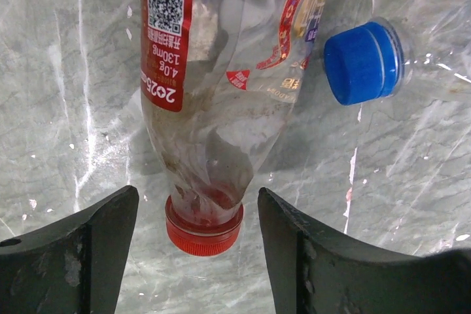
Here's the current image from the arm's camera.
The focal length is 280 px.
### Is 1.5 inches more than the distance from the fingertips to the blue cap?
no

